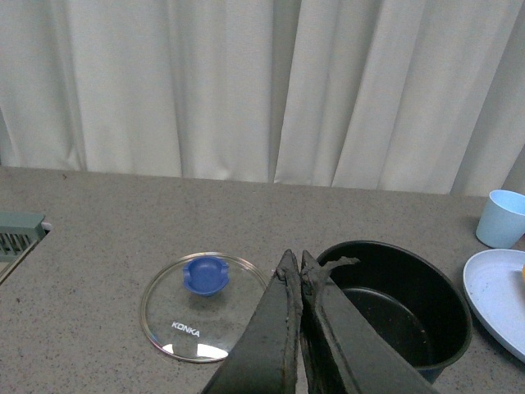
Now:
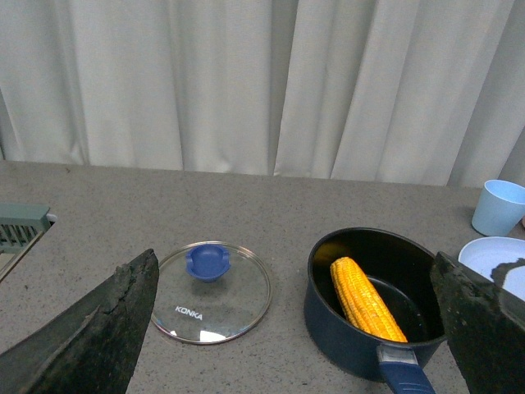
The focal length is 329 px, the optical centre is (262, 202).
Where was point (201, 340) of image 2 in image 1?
[198, 358]
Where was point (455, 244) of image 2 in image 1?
[460, 255]
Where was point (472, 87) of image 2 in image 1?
[477, 95]
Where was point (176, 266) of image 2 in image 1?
[173, 278]
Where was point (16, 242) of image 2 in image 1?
[10, 250]
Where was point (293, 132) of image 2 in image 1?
[294, 139]
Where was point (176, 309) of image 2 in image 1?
[173, 324]
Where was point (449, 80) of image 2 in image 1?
[453, 88]
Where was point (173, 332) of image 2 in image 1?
[169, 349]
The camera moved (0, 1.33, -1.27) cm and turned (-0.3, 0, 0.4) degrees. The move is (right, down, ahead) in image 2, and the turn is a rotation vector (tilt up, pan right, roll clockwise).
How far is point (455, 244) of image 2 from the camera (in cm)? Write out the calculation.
In image 1: (460, 255)
Lens distortion: small
Without the rotation = (460, 255) rotated by (0.3, 0, -0.4) degrees = (460, 252)
Shift in y = 252 - 244 = 8 px, too small to triangulate
Estimated depth ≈ 56.3 cm
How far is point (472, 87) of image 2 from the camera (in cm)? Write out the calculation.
In image 1: (477, 95)
Lens distortion: small
Without the rotation = (477, 95) rotated by (0.3, 0, -0.4) degrees = (477, 92)
Shift in x = 477 - 472 = 5 px, too small to triangulate
Estimated depth ≈ 60.9 cm
